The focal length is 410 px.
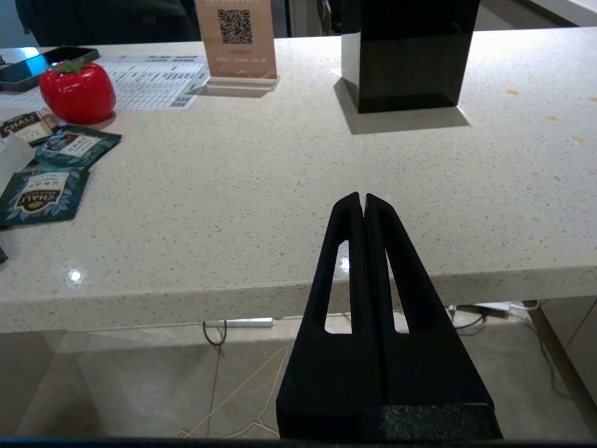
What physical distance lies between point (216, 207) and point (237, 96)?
10.08 inches

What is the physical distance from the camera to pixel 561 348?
3.681 feet

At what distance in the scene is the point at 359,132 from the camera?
48.2cm

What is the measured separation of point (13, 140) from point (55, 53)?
38.0cm

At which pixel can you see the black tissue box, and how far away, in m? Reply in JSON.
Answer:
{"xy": [407, 52], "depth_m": 0.465}

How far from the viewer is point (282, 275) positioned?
0.314 metres

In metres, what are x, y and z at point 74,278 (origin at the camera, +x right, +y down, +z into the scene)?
(-0.174, 0.043, 0.324)

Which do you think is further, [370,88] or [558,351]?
[558,351]

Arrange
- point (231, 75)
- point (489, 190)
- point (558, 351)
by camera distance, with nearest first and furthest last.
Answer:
1. point (489, 190)
2. point (231, 75)
3. point (558, 351)

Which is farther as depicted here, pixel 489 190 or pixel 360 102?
pixel 360 102

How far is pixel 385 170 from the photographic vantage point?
416 mm

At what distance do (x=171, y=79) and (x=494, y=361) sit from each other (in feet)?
3.704

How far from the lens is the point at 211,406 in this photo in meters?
1.141

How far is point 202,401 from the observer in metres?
1.152

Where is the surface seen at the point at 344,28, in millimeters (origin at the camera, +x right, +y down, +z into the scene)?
(60, -254, 524)

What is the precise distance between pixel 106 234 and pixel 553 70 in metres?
0.659

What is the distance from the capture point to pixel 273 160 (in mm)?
443

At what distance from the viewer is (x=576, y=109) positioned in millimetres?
497
